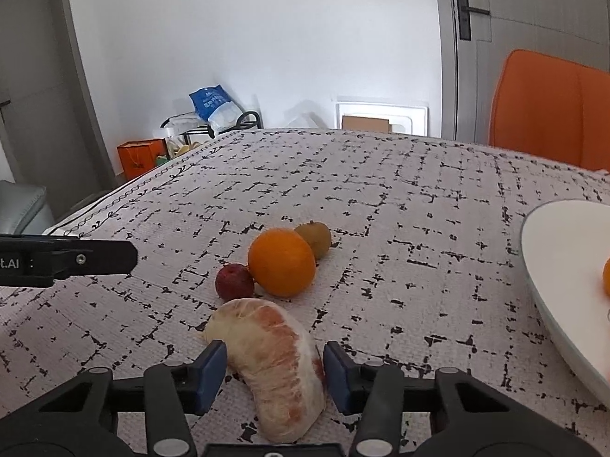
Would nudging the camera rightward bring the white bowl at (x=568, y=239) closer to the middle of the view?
yes
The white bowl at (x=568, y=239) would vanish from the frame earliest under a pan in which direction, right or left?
left
